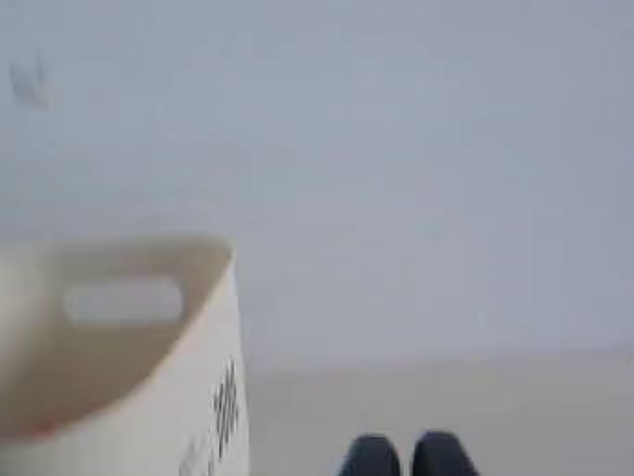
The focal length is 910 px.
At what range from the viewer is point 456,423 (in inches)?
24.14

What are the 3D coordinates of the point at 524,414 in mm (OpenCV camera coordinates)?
(142, 121, 612)

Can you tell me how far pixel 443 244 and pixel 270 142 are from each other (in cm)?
14.4

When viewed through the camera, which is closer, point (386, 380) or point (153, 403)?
point (153, 403)

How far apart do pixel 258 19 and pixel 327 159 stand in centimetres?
10.5

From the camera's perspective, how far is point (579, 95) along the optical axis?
607mm

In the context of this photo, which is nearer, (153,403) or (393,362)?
(153,403)

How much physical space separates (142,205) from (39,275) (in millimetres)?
118

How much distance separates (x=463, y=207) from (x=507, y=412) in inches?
5.83

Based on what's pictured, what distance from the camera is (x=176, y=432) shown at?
0.428 meters

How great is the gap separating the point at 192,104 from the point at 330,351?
0.211 meters

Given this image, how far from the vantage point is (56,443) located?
367mm

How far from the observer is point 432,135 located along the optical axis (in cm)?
63.2

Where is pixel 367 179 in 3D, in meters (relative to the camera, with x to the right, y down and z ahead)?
(0.036, -0.042, 0.650)

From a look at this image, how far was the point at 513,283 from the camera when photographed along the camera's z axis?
660 mm

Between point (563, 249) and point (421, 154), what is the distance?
0.412 ft

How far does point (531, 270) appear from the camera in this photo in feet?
2.149

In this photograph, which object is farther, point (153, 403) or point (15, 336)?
point (15, 336)

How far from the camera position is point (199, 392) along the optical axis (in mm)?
463

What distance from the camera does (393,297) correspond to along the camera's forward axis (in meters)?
0.677

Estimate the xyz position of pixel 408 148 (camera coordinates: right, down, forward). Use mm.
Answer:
(64, -63, 637)
